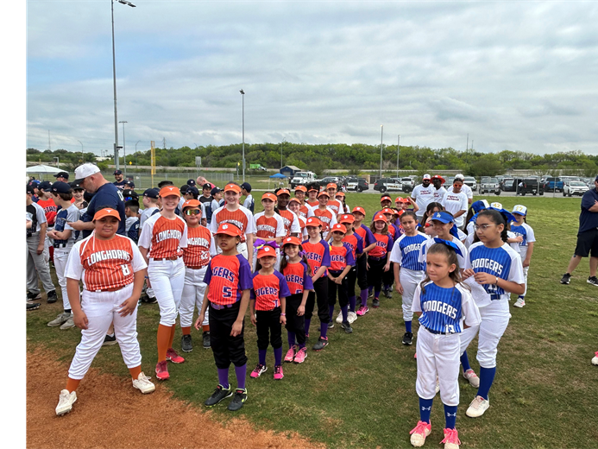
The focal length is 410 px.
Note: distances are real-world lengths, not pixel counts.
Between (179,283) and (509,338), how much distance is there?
4.98 metres

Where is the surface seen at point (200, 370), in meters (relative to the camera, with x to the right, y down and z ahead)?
(-1.26, 1.89, 5.42)

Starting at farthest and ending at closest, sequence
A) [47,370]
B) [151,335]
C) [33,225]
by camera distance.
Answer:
[33,225] → [151,335] → [47,370]

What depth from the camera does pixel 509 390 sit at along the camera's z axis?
470 centimetres

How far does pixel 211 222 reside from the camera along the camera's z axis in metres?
7.15

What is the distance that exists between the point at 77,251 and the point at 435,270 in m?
3.68

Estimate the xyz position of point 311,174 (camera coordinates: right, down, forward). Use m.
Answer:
(1.82, -7.28, 60.70)

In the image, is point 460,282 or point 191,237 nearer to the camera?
point 460,282

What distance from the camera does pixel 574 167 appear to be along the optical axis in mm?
75534

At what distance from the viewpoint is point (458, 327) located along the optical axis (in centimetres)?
369

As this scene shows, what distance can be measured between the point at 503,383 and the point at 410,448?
5.88 ft

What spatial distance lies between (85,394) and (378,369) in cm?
351

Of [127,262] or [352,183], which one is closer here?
[127,262]

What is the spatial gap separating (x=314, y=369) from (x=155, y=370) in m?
2.03

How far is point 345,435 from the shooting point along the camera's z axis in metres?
4.01

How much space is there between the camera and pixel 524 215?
7192 millimetres

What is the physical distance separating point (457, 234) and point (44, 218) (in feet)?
23.7

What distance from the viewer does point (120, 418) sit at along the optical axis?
176 inches

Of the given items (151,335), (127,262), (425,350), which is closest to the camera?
(425,350)

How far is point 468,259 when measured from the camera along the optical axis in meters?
4.50

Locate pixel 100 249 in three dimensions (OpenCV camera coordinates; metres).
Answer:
(-2.11, 0.27, 4.56)

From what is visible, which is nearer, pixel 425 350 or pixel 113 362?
pixel 425 350

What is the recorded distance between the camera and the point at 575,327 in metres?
6.51
